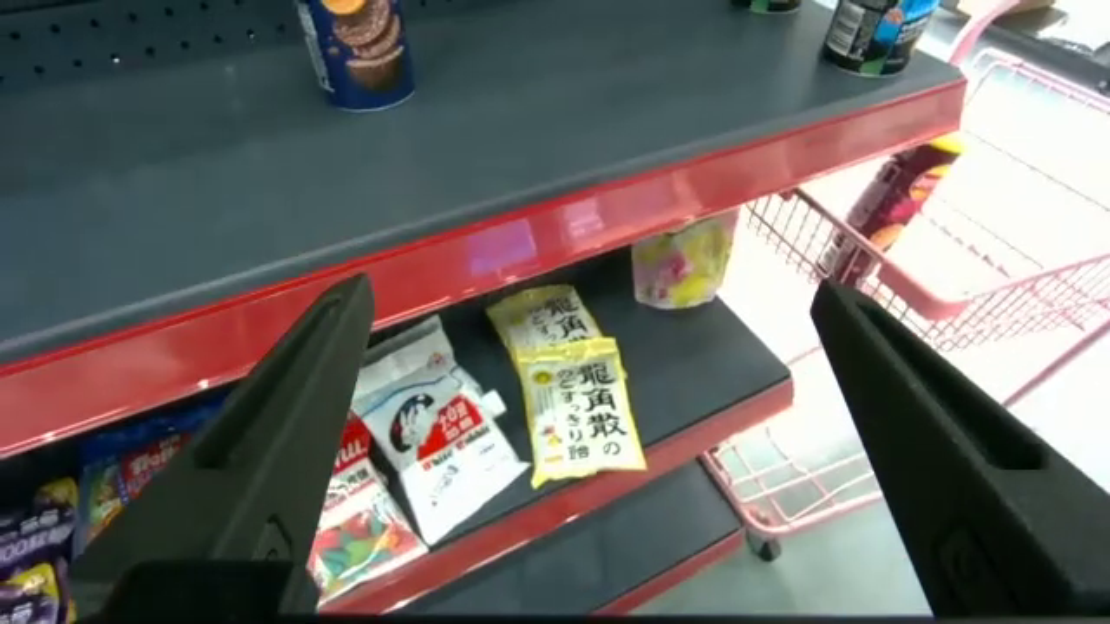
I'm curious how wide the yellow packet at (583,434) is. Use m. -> 0.126 metres
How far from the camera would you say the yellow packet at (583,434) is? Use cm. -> 67.1 centimetres
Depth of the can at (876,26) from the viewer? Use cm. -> 42.1 centimetres
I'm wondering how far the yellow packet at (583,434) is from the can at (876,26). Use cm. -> 48.0 centimetres
